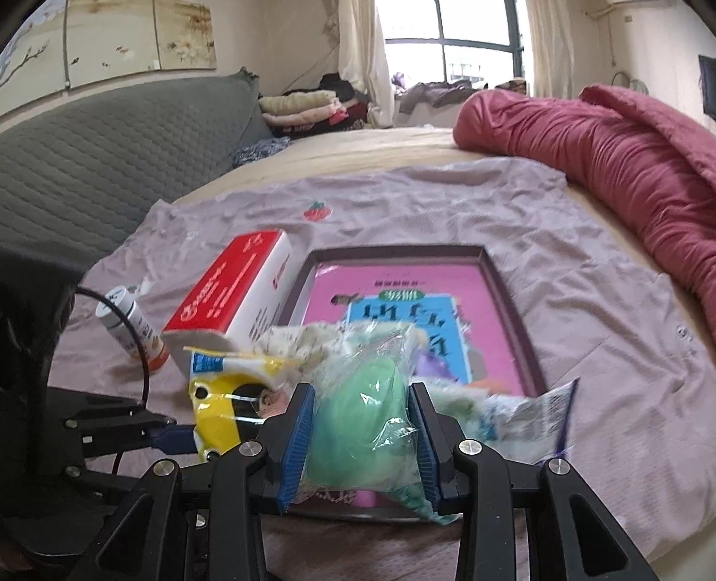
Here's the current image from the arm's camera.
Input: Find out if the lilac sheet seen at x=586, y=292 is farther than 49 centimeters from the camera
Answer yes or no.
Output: No
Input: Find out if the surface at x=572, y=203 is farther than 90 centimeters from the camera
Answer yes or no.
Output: No
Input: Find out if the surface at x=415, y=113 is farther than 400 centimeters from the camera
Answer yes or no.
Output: No
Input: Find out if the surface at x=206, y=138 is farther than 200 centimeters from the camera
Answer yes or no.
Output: No
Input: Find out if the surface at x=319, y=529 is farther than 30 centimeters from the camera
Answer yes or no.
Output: No
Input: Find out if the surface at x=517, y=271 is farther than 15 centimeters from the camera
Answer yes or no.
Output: Yes
